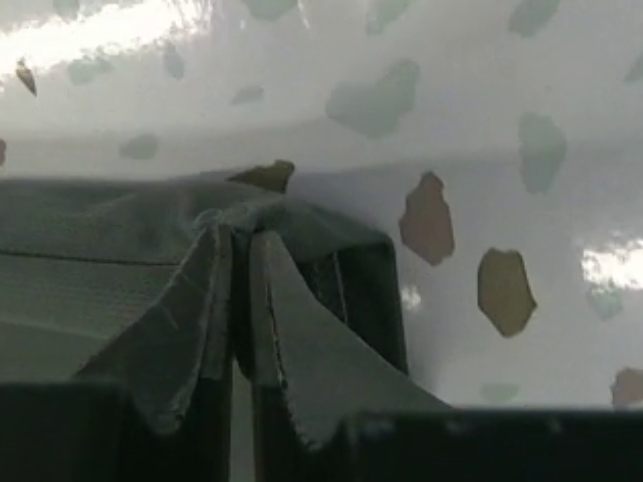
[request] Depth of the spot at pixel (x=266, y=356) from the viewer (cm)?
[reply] Approximately 9.1 centimetres.
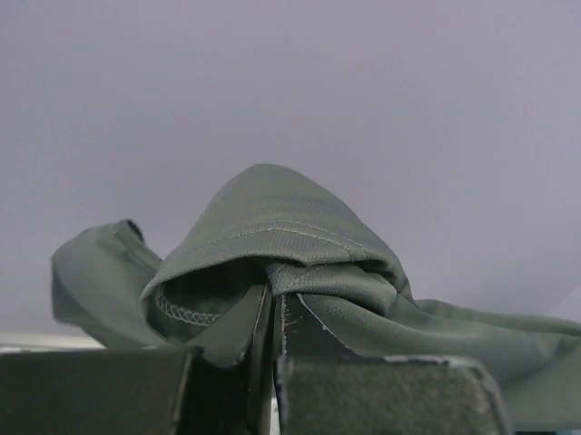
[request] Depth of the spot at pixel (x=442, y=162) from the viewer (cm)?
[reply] Approximately 47.1 centimetres.
